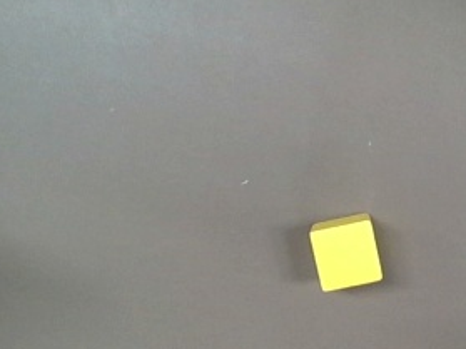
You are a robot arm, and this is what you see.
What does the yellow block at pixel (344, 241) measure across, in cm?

around 5 centimeters

